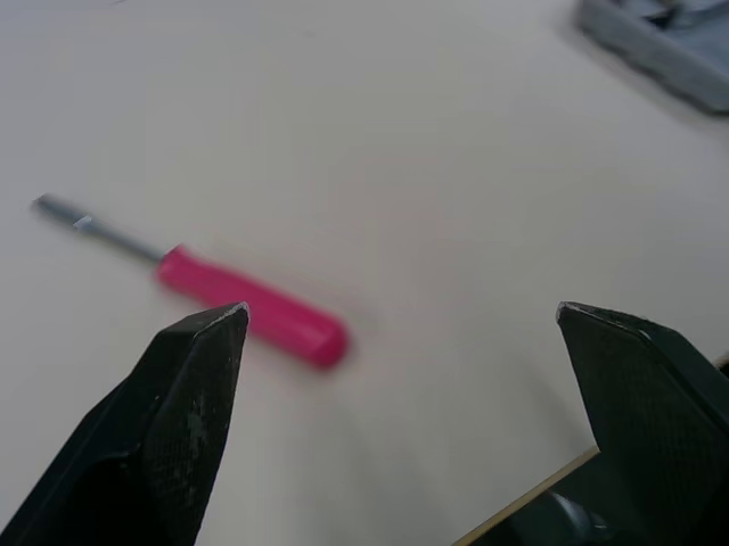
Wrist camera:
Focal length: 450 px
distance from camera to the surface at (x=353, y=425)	16.2 centimeters.
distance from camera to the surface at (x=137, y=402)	6.0 centimeters.
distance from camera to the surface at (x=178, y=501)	6.3 centimeters.
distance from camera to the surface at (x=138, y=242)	20.7 centimeters.
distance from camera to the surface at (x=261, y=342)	18.1 centimeters.
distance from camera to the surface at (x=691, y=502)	6.1 centimeters.
